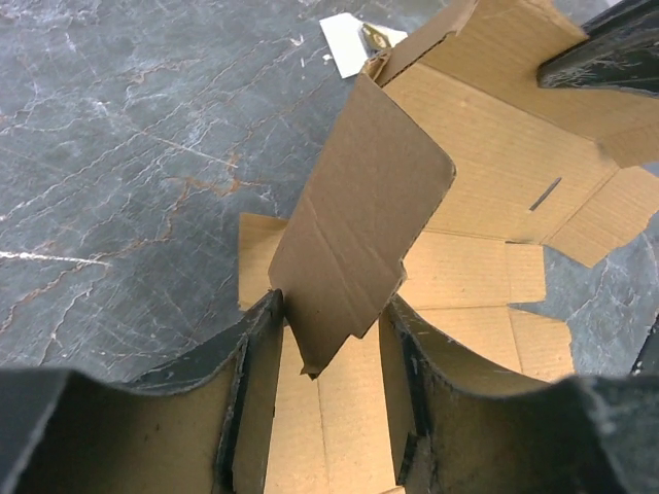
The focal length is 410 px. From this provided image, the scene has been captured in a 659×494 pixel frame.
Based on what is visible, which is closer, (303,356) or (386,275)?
(386,275)

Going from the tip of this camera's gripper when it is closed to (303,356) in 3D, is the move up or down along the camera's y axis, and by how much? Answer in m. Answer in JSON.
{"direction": "down", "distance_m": 0.019}

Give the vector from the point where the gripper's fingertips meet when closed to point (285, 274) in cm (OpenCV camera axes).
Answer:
(-1.7, -0.9, 0.6)

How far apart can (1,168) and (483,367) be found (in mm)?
227

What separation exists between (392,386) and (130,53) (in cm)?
24.0

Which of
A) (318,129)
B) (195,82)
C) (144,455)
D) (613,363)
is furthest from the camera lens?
(613,363)

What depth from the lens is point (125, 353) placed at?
18.9 centimetres

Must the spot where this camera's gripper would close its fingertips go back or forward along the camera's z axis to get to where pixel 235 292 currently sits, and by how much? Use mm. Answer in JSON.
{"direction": "forward", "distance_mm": 70}

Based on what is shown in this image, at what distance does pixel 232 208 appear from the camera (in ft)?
0.765

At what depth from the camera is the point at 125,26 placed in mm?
239

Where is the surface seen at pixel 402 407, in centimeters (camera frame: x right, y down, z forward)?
(1.6, 3.9, 9.9)

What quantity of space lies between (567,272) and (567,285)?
0.041 feet

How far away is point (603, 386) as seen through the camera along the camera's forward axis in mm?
33

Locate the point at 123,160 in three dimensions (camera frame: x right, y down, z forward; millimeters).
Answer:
(-114, -47, 215)

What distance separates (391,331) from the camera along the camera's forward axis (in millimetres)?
113

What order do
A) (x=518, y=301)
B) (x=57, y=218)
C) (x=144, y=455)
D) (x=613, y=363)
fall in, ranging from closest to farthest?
(x=144, y=455) < (x=57, y=218) < (x=518, y=301) < (x=613, y=363)

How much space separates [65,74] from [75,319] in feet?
0.437

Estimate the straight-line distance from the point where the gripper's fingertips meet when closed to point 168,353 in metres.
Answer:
0.098

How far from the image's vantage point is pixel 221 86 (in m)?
0.255

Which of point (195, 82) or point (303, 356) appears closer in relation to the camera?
point (303, 356)

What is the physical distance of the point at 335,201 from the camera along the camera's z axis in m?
0.128

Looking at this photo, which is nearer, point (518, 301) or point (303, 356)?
point (303, 356)

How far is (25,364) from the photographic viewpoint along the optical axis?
17.2cm

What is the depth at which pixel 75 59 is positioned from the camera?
221 mm

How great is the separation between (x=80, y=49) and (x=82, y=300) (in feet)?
0.465

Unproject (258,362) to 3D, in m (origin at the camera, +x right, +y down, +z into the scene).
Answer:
(-0.019, 0.029, 0.101)

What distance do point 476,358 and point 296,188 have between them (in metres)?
0.189
